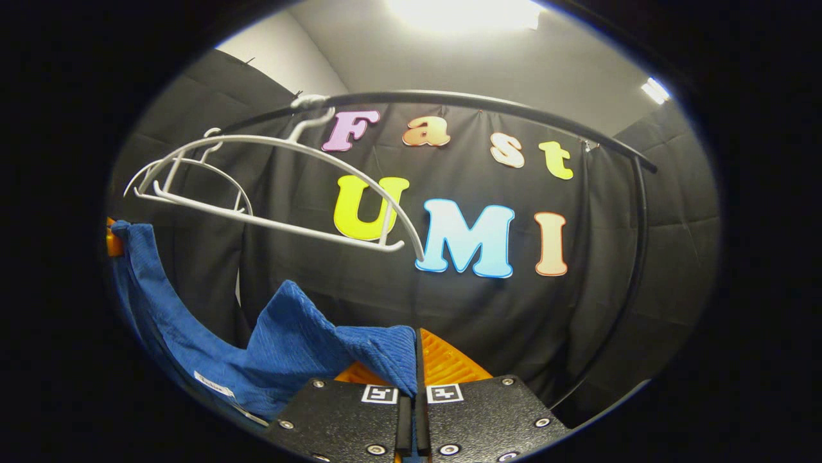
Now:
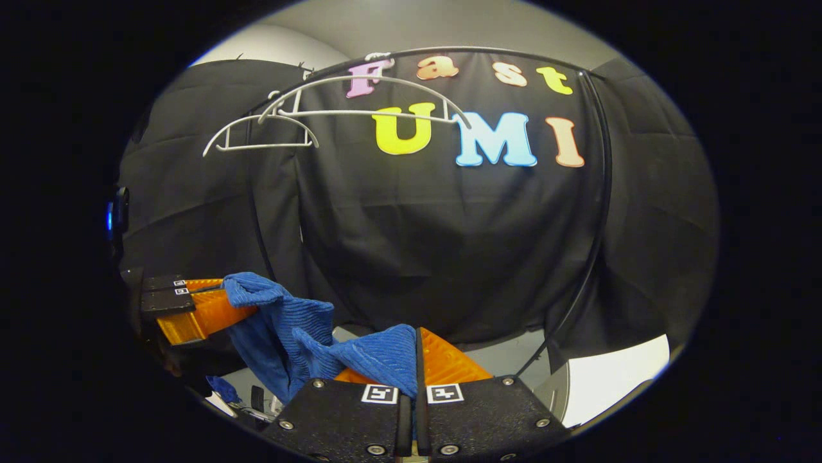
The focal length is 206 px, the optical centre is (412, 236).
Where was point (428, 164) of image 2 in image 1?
[383, 258]
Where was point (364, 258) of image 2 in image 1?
hidden
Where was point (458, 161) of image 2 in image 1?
[418, 264]
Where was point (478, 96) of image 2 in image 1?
[463, 177]
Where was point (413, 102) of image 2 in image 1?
[386, 174]
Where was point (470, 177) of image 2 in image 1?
[428, 284]
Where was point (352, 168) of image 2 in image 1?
[299, 240]
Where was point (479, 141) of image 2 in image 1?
[448, 241]
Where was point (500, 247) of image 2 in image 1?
hidden
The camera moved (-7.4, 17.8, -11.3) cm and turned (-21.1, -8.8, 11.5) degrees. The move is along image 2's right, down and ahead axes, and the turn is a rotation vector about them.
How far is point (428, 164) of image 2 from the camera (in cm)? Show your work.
Same point in image 1: (383, 258)
Lens distortion: too large to triangulate
Depth by eye ≈ 83.2 cm
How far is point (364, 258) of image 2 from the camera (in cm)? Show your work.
Same point in image 1: hidden, so can't triangulate
Depth by eye ≈ 96.0 cm
